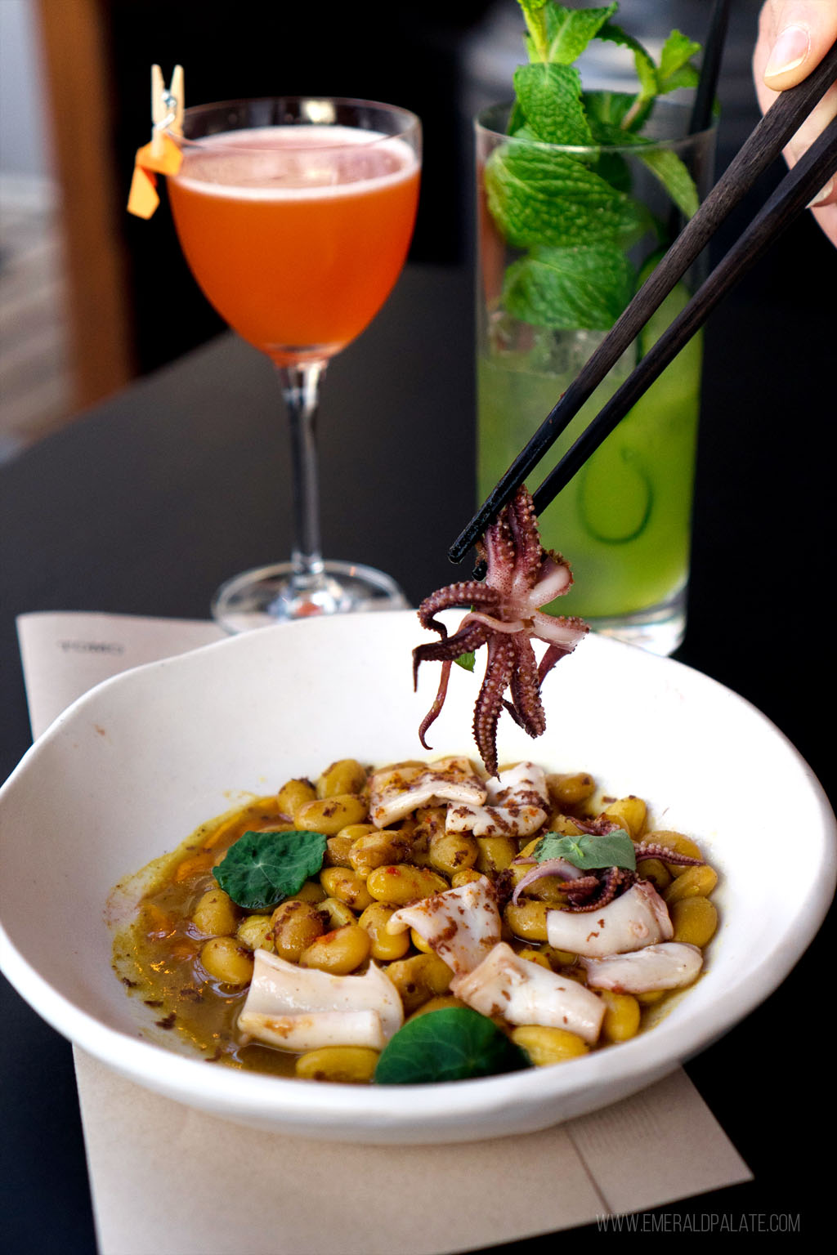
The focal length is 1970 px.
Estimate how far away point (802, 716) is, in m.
0.593
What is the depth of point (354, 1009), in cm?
46.8
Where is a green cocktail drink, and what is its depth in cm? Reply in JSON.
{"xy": [576, 286], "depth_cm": 57.8}
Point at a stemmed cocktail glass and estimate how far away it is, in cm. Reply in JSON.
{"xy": [297, 285], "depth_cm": 62.9}
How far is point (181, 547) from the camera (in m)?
0.706
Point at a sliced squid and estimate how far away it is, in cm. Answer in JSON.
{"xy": [319, 1007], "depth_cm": 47.0}
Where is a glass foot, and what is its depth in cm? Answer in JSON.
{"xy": [302, 595], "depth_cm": 66.7}
